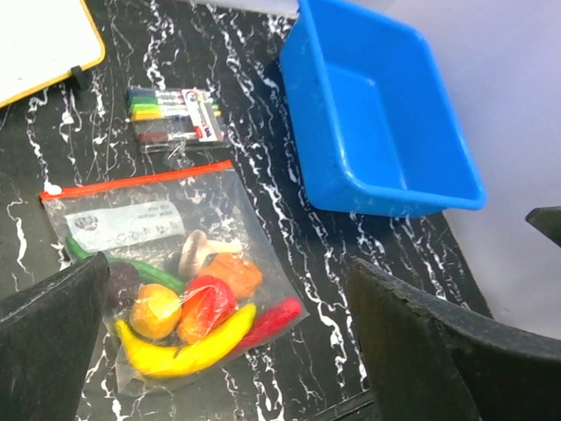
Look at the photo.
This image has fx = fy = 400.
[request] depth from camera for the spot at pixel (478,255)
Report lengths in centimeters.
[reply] ~83.1 centimeters.
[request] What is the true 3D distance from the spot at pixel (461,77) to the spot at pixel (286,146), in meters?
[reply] ~0.411 meters.
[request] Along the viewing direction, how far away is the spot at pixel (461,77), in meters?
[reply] ~0.842 meters.
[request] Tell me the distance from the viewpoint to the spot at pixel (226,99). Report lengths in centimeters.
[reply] ~65.4 centimeters.
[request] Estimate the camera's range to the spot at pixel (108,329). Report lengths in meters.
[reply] ~0.419 meters.
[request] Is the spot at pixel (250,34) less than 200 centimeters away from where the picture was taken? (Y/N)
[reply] Y.
